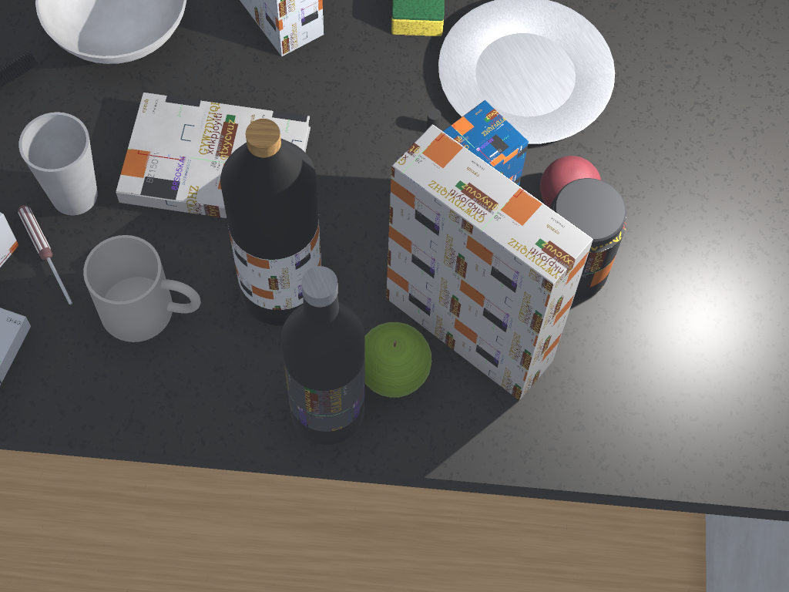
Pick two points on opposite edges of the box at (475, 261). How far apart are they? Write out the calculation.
Physical size ~ 21.1 cm
Opposite edges: (390, 201), (564, 325)
Apparent size = sqrt((564 - 390)**2 + (325 - 201)**2) = 214 px
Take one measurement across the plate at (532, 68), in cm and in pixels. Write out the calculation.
Physical size ~ 20.2 cm
Opposite edges: (448, 34), (608, 100)
Apparent size = sqrt((608 - 448)**2 + (100 - 34)**2) = 173 px
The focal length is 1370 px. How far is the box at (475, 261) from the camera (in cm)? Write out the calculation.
Depth = focal length * physical size / apparent size = 1370 * 21.1 / 214 = 135.1 cm
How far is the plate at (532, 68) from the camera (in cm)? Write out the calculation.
Depth = focal length * physical size / apparent size = 1370 * 20.2 / 173 = 160.0 cm
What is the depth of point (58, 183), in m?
1.421
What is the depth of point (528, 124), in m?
1.553
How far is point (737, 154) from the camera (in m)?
1.553
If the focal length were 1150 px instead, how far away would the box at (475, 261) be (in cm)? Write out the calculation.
Depth = focal length * physical size / apparent size = 1150 * 21.1 / 214 = 113.4 cm
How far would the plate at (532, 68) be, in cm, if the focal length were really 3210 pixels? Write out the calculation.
Depth = focal length * physical size / apparent size = 3210 * 20.2 / 173 = 374.8 cm
